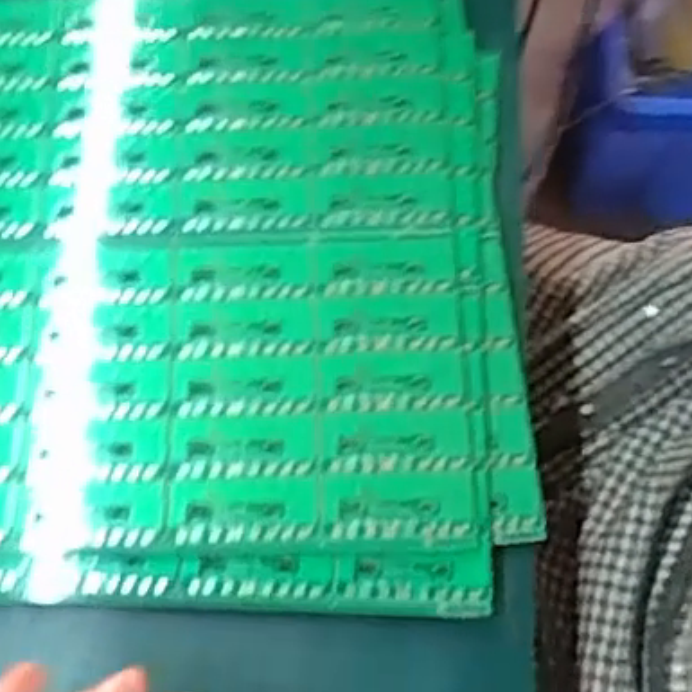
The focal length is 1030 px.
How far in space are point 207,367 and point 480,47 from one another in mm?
169

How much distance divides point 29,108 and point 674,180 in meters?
0.840

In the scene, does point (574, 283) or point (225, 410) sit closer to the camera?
point (225, 410)

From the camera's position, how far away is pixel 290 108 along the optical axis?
1.217ft

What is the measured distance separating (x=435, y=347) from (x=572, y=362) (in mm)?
150

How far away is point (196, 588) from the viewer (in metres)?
0.323

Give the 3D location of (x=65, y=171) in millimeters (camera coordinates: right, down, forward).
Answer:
(-100, -62, 361)

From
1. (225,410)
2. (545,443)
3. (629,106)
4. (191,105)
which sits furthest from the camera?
(629,106)

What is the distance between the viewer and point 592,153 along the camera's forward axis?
1028 millimetres

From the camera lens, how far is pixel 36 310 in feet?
1.129

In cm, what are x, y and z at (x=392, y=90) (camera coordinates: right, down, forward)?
(1.7, -9.3, 37.2)

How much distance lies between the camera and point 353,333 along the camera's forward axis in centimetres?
34.4

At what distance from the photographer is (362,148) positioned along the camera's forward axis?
366 mm

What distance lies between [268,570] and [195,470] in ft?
0.127

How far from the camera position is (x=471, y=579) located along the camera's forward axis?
1.064ft

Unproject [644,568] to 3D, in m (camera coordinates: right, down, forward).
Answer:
(0.113, 0.084, 0.406)

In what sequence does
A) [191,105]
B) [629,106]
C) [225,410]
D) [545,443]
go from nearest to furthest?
[225,410]
[191,105]
[545,443]
[629,106]

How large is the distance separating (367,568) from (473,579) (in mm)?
33

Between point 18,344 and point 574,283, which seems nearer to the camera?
point 18,344

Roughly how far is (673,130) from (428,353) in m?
0.739

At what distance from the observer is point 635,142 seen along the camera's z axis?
39.76 inches

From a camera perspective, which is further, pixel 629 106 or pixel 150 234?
pixel 629 106

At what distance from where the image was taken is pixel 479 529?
1.072 ft
